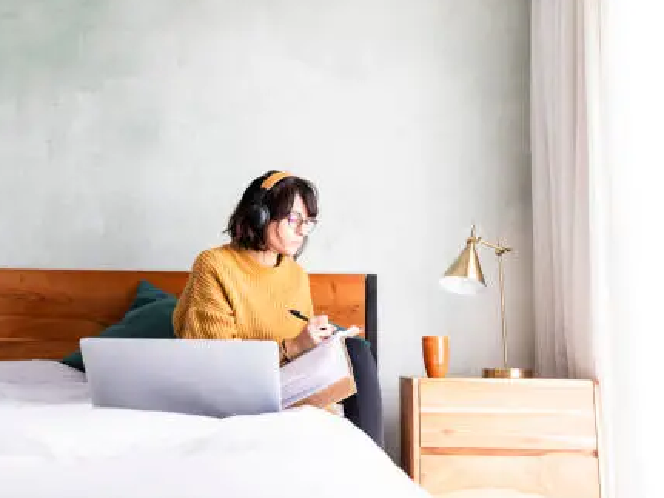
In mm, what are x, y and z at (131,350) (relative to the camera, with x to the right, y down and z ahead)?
(-379, 193, 1326)

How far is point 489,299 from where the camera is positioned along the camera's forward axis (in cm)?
288

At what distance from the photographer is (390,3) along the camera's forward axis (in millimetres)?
3059

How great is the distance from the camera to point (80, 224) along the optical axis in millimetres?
2888

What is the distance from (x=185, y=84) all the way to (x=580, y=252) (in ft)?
5.64

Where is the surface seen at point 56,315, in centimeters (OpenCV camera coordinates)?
(-109, 26, 275)

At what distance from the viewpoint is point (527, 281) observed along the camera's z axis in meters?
2.90

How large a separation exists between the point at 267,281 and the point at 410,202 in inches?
38.8

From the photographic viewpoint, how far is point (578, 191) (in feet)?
8.08

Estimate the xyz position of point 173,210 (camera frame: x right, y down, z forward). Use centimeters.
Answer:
(-66, -16, 290)

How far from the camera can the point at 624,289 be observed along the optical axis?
2.12 metres

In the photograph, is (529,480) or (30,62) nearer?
(529,480)

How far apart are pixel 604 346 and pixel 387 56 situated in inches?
57.8

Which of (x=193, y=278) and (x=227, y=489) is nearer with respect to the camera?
(x=227, y=489)

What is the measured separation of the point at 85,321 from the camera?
2.73m

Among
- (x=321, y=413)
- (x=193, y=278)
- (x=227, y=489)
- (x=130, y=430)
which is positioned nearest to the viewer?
(x=227, y=489)

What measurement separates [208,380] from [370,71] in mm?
2005

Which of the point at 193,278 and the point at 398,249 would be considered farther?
the point at 398,249

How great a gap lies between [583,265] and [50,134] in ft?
7.14

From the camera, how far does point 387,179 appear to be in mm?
2939

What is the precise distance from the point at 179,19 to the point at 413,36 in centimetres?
102

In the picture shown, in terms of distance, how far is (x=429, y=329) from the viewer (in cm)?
286

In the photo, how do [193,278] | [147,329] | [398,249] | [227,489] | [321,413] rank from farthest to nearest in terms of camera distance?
[398,249], [147,329], [193,278], [321,413], [227,489]
